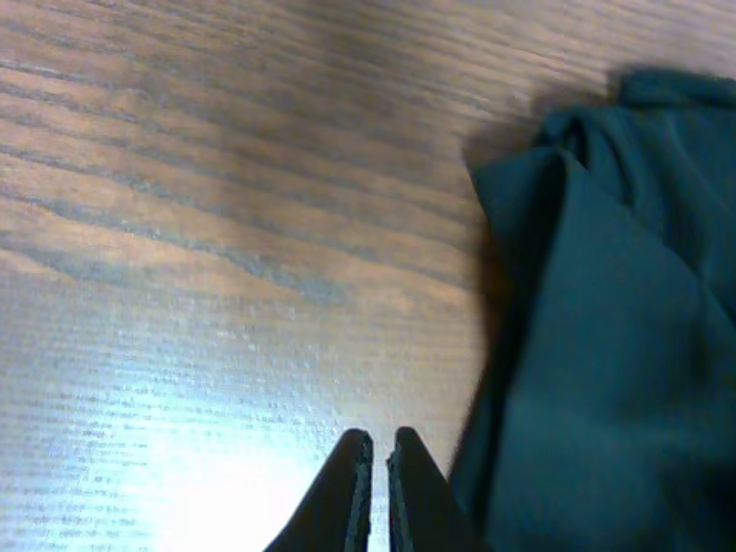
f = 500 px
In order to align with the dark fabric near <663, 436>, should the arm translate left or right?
right

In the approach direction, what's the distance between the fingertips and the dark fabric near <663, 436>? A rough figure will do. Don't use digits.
ninety-six millimetres

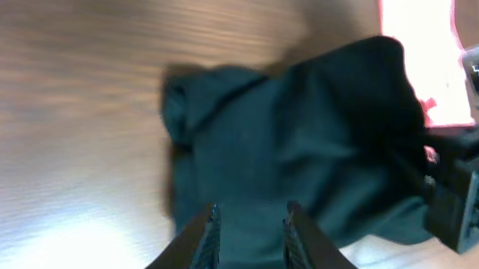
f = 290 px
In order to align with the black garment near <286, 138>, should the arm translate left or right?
right

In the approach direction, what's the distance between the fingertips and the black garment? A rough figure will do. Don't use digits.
one hundred ninety-five millimetres

